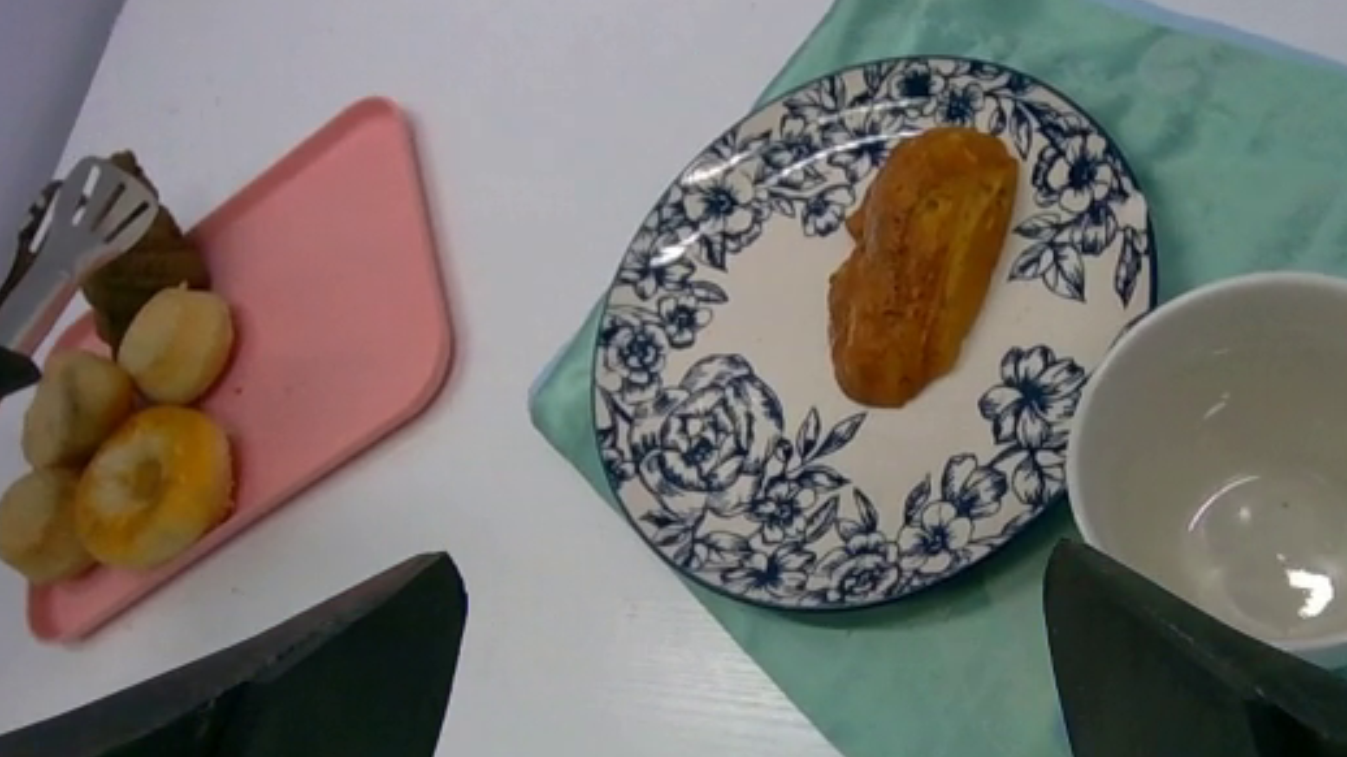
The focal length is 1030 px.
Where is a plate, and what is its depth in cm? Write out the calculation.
Pixel: (791, 495)
Edges: (738, 597), (989, 63)
Size in the image = sqrt((989 - 738)**2 + (597 - 63)**2) = 590 px
True size ~ 21.2 cm
Depth = focal length * true size / size in the image = 1030 * 21.2 / 590 = 37.0 cm
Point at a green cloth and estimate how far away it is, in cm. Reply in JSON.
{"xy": [1278, 157], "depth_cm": 32.9}
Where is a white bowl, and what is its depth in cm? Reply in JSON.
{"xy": [1283, 456], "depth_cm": 28.2}
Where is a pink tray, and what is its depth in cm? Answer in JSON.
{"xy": [323, 248], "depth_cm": 56.2}
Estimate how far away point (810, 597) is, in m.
0.334
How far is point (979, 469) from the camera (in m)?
0.336
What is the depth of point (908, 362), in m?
0.351
